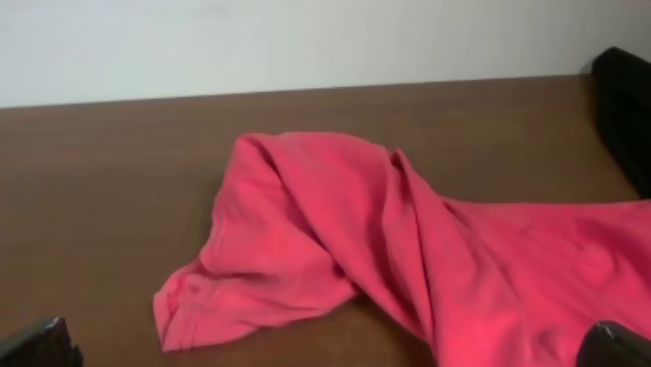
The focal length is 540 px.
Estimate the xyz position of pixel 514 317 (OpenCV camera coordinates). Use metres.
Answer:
(0.099, 0.070, 0.288)

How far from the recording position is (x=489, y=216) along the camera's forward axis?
0.382m

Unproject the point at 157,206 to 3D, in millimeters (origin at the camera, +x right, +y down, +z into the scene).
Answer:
(-135, 18, 437)

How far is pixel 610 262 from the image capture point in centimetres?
33.6

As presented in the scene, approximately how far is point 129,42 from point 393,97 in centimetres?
29.6

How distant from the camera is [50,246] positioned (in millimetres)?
400

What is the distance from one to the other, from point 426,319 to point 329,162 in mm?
133

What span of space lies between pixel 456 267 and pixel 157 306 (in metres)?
0.181

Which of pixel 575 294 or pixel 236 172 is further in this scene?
pixel 236 172

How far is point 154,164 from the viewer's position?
492mm

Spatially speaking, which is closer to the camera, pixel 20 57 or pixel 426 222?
pixel 426 222

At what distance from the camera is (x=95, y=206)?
0.442 meters

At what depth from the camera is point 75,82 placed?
60.6 cm

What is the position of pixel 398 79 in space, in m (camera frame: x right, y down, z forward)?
(0.084, -0.122, 0.624)

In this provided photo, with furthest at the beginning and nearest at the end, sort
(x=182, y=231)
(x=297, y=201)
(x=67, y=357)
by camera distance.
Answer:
(x=182, y=231)
(x=297, y=201)
(x=67, y=357)

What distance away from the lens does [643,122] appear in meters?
0.465

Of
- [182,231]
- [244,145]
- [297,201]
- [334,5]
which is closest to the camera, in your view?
[297,201]

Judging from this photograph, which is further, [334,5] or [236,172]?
[334,5]

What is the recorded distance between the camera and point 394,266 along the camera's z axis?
301mm

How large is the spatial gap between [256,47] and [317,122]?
122mm

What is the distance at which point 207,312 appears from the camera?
1.045 feet

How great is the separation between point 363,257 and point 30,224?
0.271 m

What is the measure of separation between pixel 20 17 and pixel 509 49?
0.538 m
